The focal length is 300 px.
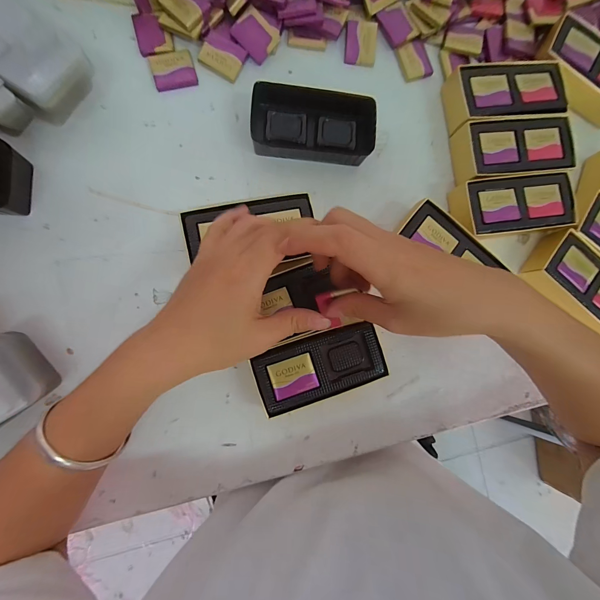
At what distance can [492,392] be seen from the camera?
0.312 metres

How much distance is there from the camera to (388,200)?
308mm

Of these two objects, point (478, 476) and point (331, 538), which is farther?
point (478, 476)

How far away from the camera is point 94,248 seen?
0.899 ft

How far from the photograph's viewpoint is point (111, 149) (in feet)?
0.911

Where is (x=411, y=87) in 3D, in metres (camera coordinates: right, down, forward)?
(0.119, -0.225, 0.318)

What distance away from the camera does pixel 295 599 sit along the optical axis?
0.573 feet

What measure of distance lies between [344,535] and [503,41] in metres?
0.497

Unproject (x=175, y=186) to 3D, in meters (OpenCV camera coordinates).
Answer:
(-0.118, -0.107, 0.283)

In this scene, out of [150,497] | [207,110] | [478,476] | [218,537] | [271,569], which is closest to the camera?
[271,569]

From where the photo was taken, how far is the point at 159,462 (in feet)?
0.882

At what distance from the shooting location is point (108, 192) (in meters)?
0.274

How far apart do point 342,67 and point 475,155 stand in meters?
0.164

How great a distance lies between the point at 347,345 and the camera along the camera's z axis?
0.893 ft

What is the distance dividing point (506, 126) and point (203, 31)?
1.005 feet

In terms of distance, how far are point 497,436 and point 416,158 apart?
112.5 centimetres

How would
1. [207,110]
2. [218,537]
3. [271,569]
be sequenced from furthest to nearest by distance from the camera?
[207,110], [218,537], [271,569]

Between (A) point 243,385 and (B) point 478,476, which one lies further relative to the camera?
(B) point 478,476

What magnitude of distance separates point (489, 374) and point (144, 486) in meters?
0.350

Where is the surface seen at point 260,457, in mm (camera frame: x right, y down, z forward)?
(-37, 148, 282)

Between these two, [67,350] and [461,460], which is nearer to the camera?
[67,350]

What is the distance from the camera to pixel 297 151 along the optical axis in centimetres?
29.6

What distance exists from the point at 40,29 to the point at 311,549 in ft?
1.415
